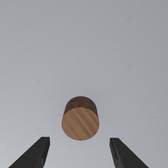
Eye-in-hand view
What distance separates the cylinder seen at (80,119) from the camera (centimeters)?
15.6
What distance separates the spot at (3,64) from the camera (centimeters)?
17.1
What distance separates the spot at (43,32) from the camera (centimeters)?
16.1
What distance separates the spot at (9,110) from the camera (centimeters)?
18.8
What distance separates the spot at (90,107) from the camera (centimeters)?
16.0
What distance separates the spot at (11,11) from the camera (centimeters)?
15.5
